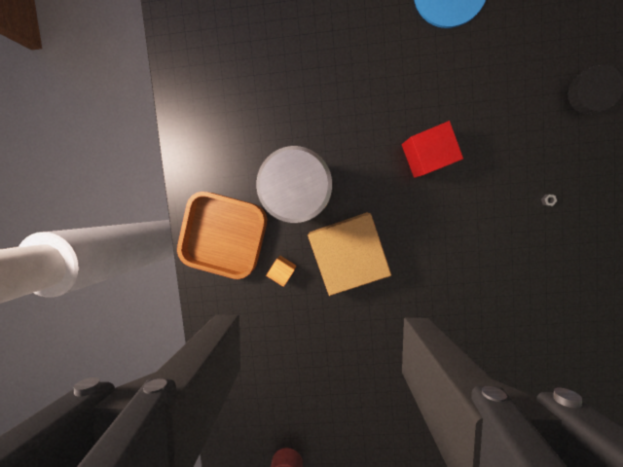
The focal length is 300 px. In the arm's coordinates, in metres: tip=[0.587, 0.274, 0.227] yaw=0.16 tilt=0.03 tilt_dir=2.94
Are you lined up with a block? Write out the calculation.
Block: pixel (281, 270)
Going straight down, the gripper lands at: (326, 248)
Offset right in the image: about -0.056 m
Offset up in the image: about -0.033 m
Image right, in the arm's axes = (cos(yaw), sin(yaw)) = (cos(0.16), sin(0.16)) = (0.987, 0.159)
Image up, in the arm's axes = (-sin(yaw), cos(yaw)) = (-0.159, 0.987)
Move = offset right * image right + offset up * image up = -0.056 * (0.987, 0.159) + (-0.033) * (-0.159, 0.987) = (-0.050, -0.041) m
Goal = tip + move = (0.587, 0.274) + (-0.050, -0.041) = (0.537, 0.233) m
Distance to move = sqrt((-0.050)^2 + (-0.041)^2) = 0.065 m
Lined up (within 0.02 m)? 0.065 >= 0.02, so no
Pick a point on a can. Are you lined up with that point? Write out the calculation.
Can: pixel (294, 184)
Going straight down, the gripper lands at: (326, 248)
Offset right in the image: about -0.031 m
Offset up in the image: about 0.072 m
Image right, in the arm's axes = (cos(yaw), sin(yaw)) = (cos(0.16), sin(0.16)) = (0.987, 0.159)
Image up, in the arm's axes = (-sin(yaw), cos(yaw)) = (-0.159, 0.987)
Move = offset right * image right + offset up * image up = -0.031 * (0.987, 0.159) + 0.072 * (-0.159, 0.987) = (-0.042, 0.066) m
Goal = tip + move = (0.587, 0.274) + (-0.042, 0.066) = (0.545, 0.340) m
Distance to move = sqrt((-0.042)^2 + 0.066^2) = 0.078 m
Lined up (within 0.02 m)? 0.078 >= 0.02, so no
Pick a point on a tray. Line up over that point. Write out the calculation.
Tray: pixel (221, 234)
Going straight down, the gripper lands at: (326, 248)
Offset right in the image: about -0.142 m
Offset up in the image: about 0.011 m
Image right, in the arm's axes = (cos(yaw), sin(yaw)) = (cos(0.16), sin(0.16)) = (0.987, 0.159)
Image up, in the arm's axes = (-sin(yaw), cos(yaw)) = (-0.159, 0.987)
Move = offset right * image right + offset up * image up = -0.142 * (0.987, 0.159) + 0.011 * (-0.159, 0.987) = (-0.142, -0.012) m
Goal = tip + move = (0.587, 0.274) + (-0.142, -0.012) = (0.445, 0.262) m
Distance to move = sqrt((-0.142)^2 + (-0.012)^2) = 0.143 m
Lined up before the move (within 0.02 m)? 0.143 >= 0.02, so no
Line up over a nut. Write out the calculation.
Nut: pixel (545, 198)
Going straight down, the gripper lands at: (326, 248)
Offset right in the image: about 0.271 m
Offset up in the image: about 0.063 m
Image right, in the arm's axes = (cos(yaw), sin(yaw)) = (cos(0.16), sin(0.16)) = (0.987, 0.159)
Image up, in the arm's axes = (-sin(yaw), cos(yaw)) = (-0.159, 0.987)
Move = offset right * image right + offset up * image up = 0.271 * (0.987, 0.159) + 0.063 * (-0.159, 0.987) = (0.257, 0.105) m
Goal = tip + move = (0.587, 0.274) + (0.257, 0.105) = (0.844, 0.379) m
Distance to move = sqrt(0.257^2 + 0.105^2) = 0.278 m
Lined up before the move (within 0.02 m)? 0.278 >= 0.02, so no
